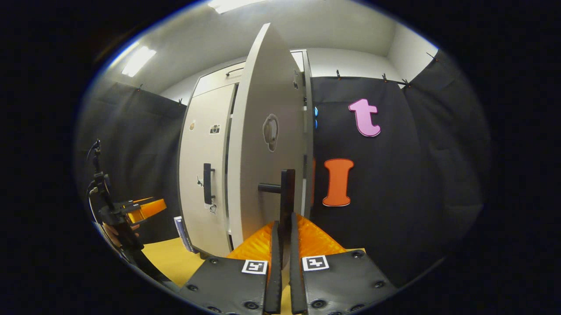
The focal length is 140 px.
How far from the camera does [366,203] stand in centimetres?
56.3

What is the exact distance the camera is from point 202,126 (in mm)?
371

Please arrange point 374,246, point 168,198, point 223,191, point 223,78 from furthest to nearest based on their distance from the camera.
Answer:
point 168,198 > point 374,246 > point 223,78 > point 223,191

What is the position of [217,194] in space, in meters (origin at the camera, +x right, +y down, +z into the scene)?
(-0.161, 0.097, 0.323)

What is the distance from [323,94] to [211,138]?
644 mm

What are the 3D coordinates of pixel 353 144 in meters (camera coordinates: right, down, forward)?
(0.350, -0.089, 0.612)

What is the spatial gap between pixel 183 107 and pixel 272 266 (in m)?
1.455

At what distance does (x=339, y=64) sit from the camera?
101.3 cm

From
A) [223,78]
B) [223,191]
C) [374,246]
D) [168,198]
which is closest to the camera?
[223,191]

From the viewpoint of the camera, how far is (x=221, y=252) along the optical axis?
12.40 inches

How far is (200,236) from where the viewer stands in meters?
0.344

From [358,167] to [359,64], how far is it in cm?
130.3

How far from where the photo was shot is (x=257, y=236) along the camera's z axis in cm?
9.7

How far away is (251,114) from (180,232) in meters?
0.546

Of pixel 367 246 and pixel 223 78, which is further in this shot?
pixel 367 246

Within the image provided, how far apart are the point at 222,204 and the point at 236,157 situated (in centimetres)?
25.8

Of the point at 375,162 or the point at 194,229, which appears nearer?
the point at 194,229

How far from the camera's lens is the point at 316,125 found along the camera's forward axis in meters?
0.663

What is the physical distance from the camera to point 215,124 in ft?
1.153

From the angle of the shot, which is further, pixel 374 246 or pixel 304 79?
pixel 374 246

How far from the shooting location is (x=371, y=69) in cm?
92.2

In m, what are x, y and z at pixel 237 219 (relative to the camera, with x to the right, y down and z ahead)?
(-0.041, 0.062, 0.117)

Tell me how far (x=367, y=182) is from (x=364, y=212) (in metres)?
0.169
